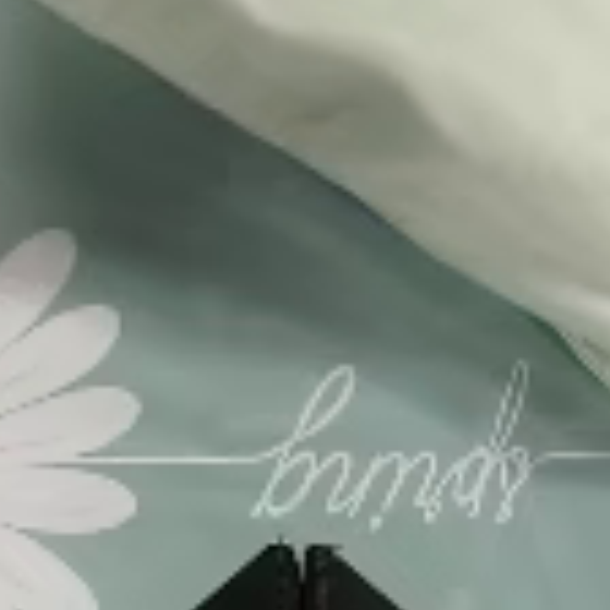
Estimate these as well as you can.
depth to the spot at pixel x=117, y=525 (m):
0.28
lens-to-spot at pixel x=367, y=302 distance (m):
0.32
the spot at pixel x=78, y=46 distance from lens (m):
0.28
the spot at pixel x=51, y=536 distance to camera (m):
0.27
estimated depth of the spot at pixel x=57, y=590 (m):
0.27
